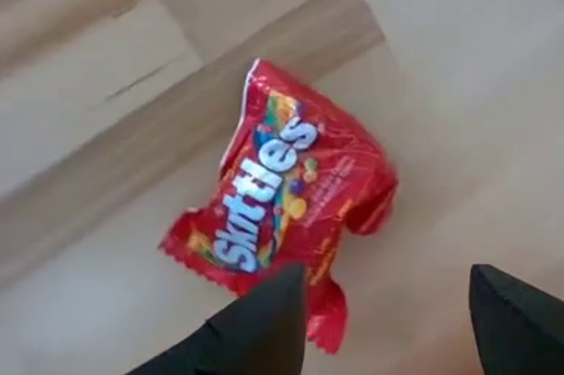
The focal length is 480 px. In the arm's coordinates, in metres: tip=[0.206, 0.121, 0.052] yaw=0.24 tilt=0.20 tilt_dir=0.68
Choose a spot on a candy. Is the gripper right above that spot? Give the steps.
Candy: at (288, 205)
Where the gripper would land: (358, 233)
Offset right in the picture ≈ -0.020 m
Offset up in the picture ≈ 0.010 m
Picture right, in the arm's axes = (cos(yaw), sin(yaw)) = (cos(0.24), sin(0.24)) = (0.971, 0.238)
Picture up, in the arm's axes = (-sin(yaw), cos(yaw)) = (-0.238, 0.971)
Move = offset right × picture right + offset up × picture up = -0.020 × (0.971, 0.238) + 0.010 × (-0.238, 0.971) = (-0.022, 0.005) m
Target = tip + move = (0.206, 0.121) + (-0.022, 0.005) = (0.184, 0.126) m
Length of the move = √((-0.022)² + 0.005²) = 0.023 m
Lined up (within 0.02 m)? 0.023 ≥ 0.02, so no
